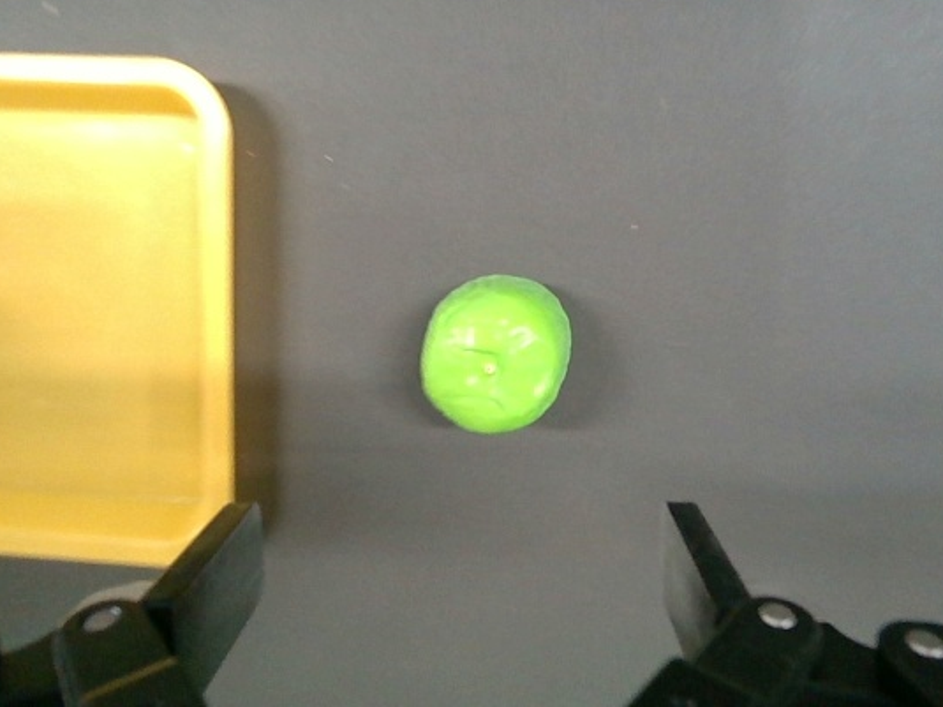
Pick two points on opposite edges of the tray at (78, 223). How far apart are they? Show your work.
Actual size ~ 26.8 cm
Edges: (79, 57), (79, 558)
Apparent size = 558 - 57 = 501 px
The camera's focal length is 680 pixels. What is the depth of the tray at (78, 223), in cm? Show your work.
Depth = focal length * actual size / apparent size = 680 * 26.8 / 501 = 36.4 cm
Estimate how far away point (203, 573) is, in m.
0.122
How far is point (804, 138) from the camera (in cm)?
34.4
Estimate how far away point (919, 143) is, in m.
0.340
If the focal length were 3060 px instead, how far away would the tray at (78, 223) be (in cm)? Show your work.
Depth = focal length * actual size / apparent size = 3060 * 26.8 / 501 = 163.7 cm
